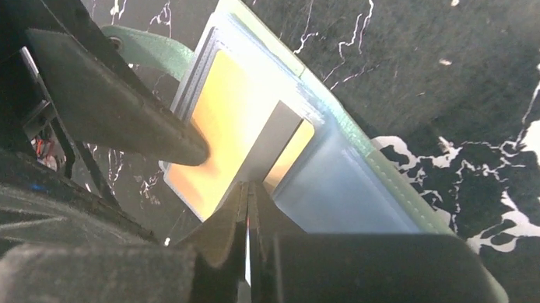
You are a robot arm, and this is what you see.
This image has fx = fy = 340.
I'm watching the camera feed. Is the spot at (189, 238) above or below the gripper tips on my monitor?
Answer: Below.
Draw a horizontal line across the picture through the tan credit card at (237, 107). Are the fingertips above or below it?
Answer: Below.
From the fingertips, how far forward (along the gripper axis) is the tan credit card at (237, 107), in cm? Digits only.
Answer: 2.5
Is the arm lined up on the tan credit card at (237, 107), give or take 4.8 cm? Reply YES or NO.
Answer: YES.
